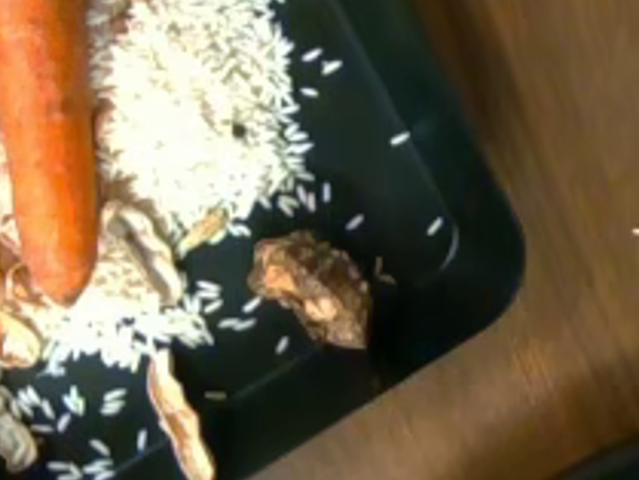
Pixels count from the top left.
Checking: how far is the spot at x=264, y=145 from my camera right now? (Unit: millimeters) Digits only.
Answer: 317
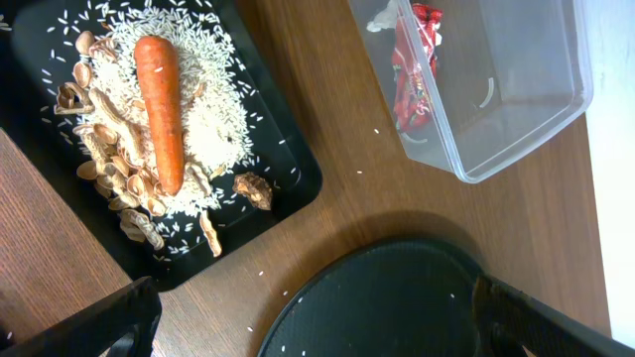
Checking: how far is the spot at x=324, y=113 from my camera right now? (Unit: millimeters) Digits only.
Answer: 338
